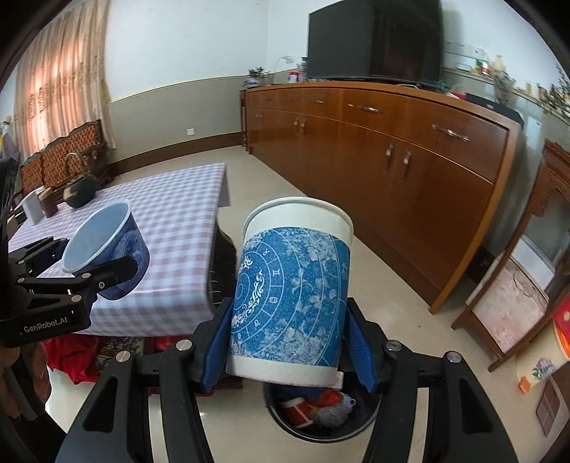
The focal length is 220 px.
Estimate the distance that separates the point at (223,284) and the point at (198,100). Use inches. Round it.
98 in
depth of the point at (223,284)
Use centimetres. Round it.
72 cm
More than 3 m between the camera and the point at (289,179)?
no
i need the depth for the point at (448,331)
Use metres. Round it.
0.64 m
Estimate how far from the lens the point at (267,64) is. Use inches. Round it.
82 in
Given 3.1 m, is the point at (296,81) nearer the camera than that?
yes
